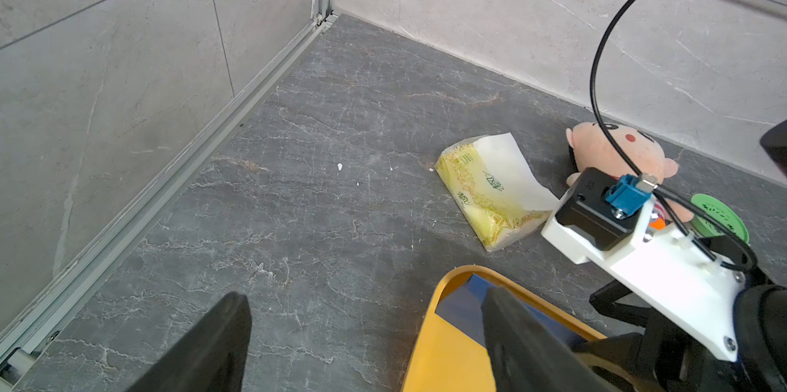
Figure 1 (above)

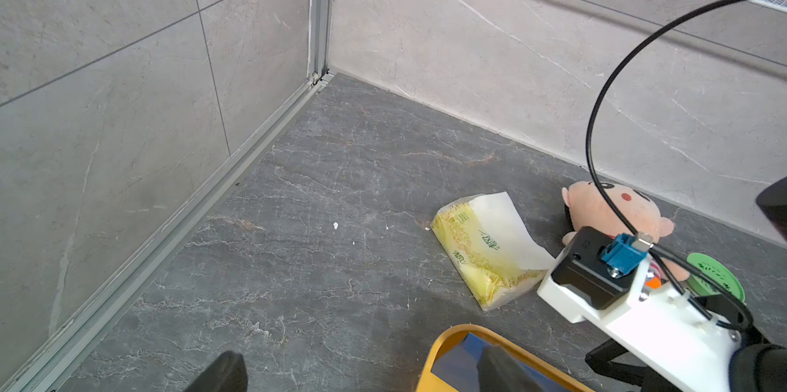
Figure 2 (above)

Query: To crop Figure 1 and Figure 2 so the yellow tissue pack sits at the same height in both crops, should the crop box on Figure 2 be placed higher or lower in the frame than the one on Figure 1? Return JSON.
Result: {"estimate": "lower"}
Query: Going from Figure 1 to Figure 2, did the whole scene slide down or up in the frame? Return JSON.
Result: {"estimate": "down"}
